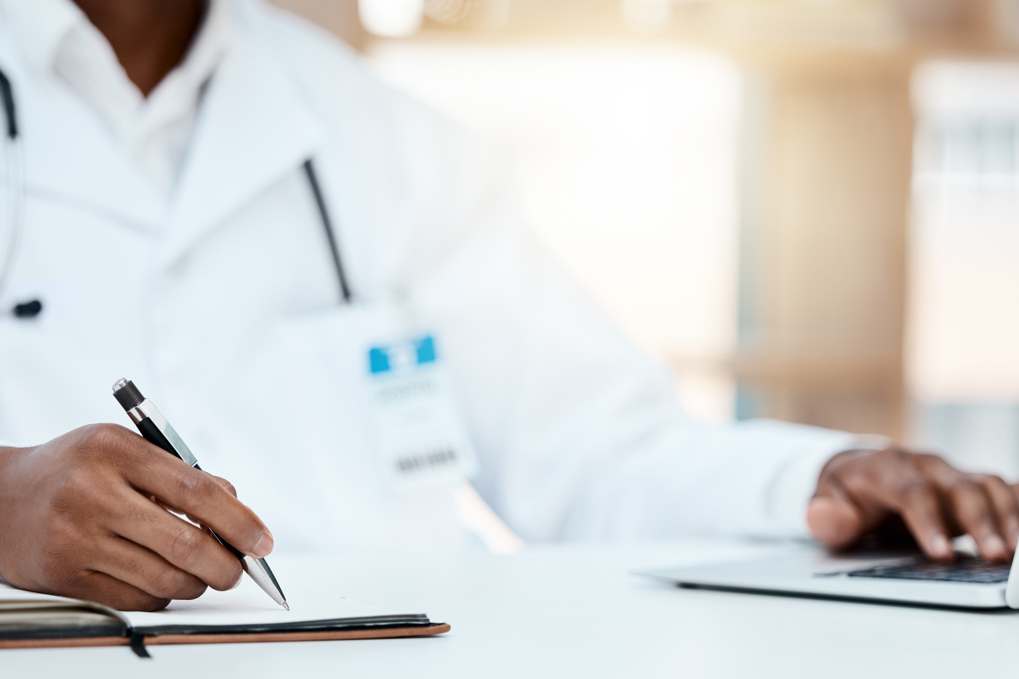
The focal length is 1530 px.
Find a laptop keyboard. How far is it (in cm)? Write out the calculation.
Position in the image: (943, 571)
Edges: (846, 573), (1009, 569)
Span in the image = sqrt((1009 - 846)^2 + (573 - 569)^2) = 163 px
Physical span: about 9.1 cm
Distance = focal length * physical span / span in the image = 1530 * 9.1 / 163 = 85.4 cm
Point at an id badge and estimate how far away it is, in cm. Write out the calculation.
Position in the image: (416, 415)
Edges: (394, 343), (438, 484)
Span in the image = sqrt((438 - 394)^2 + (484 - 343)^2) = 148 px
Physical span: about 11.4 cm
Distance = focal length * physical span / span in the image = 1530 * 11.4 / 148 = 117.9 cm
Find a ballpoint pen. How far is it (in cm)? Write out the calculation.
Position in the image: (180, 450)
Edges: (119, 381), (286, 609)
Span in the image = sqrt((286 - 119)^2 + (609 - 381)^2) = 283 px
Physical span: about 12.8 cm
Distance = focal length * physical span / span in the image = 1530 * 12.8 / 283 = 69.2 cm
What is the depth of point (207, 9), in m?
1.279
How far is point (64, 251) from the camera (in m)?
1.123
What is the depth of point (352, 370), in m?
1.207
